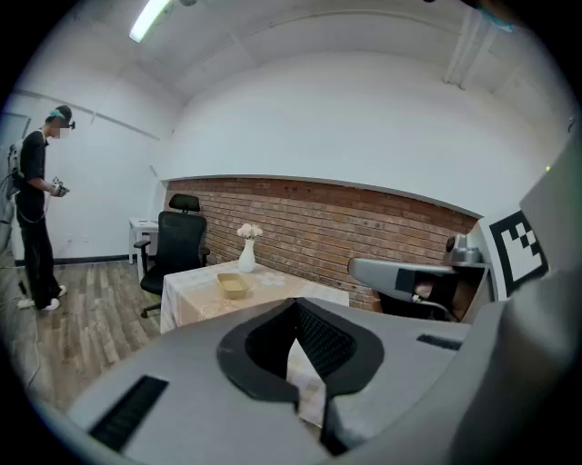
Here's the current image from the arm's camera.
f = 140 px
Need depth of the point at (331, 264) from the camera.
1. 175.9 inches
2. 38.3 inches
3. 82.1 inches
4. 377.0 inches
2
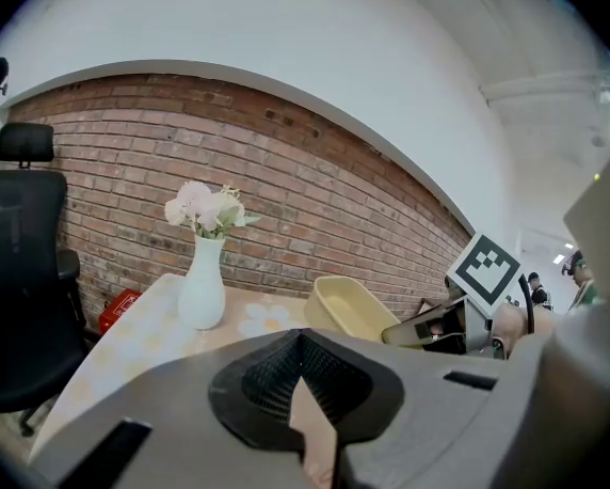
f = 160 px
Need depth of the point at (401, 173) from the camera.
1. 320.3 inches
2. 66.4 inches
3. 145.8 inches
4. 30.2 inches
4
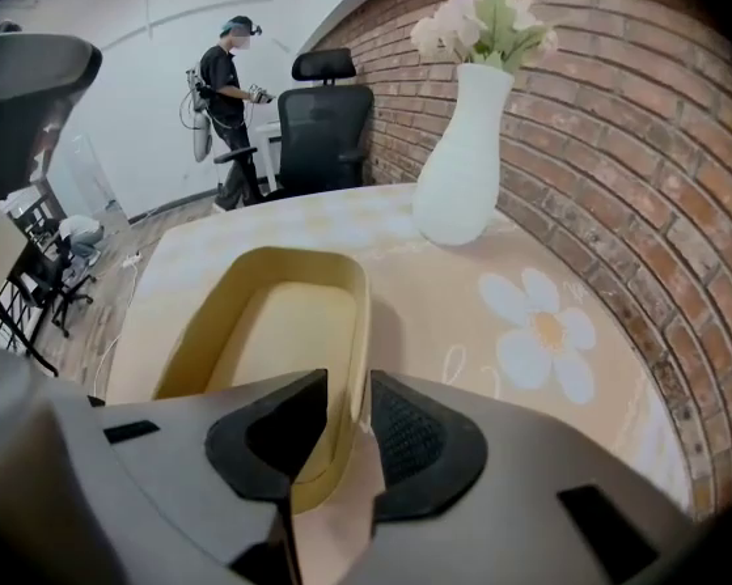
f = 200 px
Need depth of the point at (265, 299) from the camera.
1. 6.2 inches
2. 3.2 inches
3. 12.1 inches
1
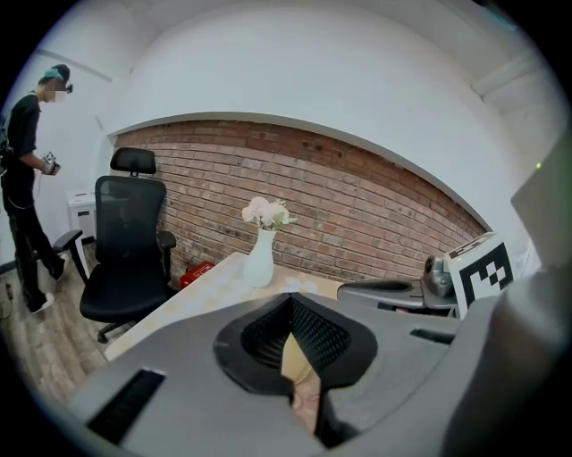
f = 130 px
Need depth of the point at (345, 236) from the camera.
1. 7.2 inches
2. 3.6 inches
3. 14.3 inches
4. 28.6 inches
4
